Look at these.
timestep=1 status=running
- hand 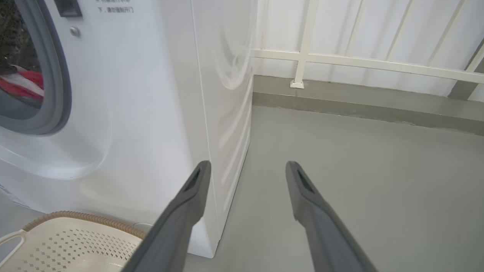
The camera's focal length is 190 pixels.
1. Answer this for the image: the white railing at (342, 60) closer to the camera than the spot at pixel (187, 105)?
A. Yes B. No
B
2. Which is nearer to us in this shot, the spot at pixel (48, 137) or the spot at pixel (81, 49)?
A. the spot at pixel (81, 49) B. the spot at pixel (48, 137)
A
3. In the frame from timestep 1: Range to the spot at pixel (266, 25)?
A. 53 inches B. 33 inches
B
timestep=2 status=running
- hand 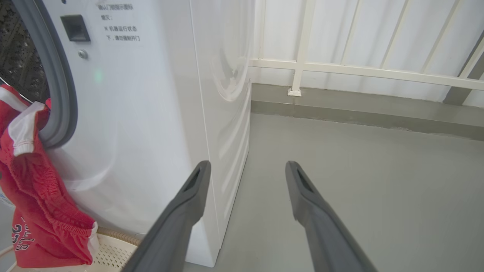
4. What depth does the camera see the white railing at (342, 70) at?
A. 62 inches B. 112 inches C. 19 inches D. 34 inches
D
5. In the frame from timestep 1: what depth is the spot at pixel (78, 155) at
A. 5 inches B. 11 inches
B
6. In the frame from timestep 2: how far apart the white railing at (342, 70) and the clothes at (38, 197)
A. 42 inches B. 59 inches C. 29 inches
A
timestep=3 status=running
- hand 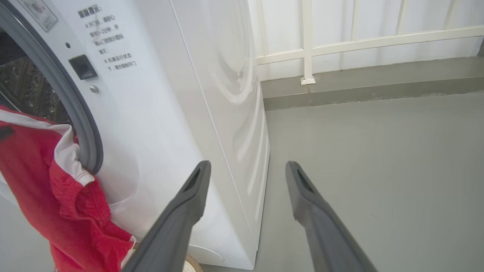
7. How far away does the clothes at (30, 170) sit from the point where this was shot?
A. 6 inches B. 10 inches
B
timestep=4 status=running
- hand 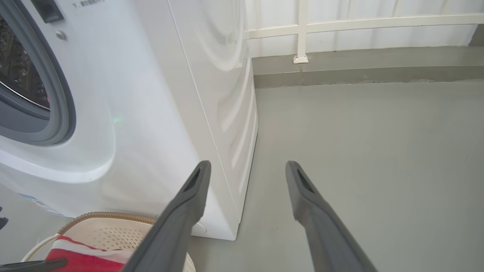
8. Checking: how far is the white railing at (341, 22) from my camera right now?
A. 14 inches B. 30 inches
B
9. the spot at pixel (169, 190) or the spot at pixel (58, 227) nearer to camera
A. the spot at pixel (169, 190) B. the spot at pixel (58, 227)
A
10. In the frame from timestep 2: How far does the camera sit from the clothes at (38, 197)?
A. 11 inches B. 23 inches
A
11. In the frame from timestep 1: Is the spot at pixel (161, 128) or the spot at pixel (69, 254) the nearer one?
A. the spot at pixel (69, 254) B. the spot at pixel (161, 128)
B
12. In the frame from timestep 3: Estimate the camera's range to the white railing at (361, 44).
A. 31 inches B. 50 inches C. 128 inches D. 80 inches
A
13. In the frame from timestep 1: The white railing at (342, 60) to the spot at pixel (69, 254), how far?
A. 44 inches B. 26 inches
A
